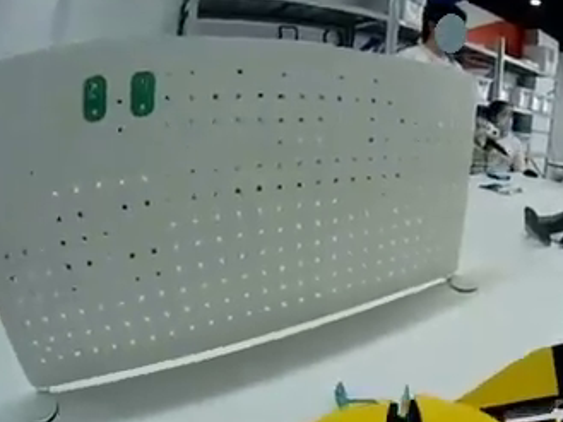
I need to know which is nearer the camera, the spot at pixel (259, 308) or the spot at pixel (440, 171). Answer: The spot at pixel (259, 308)
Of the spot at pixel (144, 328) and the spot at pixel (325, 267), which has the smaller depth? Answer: The spot at pixel (144, 328)
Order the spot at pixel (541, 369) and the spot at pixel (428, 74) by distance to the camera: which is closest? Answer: The spot at pixel (541, 369)
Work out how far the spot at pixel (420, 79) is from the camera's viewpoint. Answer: 18.3 in
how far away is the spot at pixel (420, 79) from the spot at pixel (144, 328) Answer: 19.2 in
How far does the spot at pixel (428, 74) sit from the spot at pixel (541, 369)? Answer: 18.5 in
